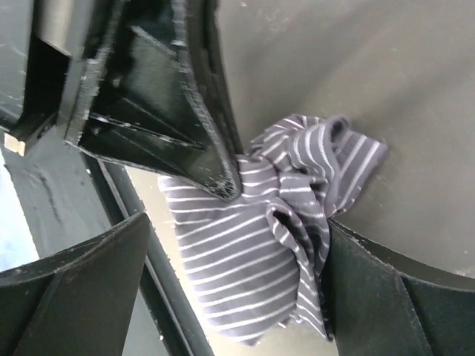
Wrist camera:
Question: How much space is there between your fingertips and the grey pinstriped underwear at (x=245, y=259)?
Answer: 22 millimetres

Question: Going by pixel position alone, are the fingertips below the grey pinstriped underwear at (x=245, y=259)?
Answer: no

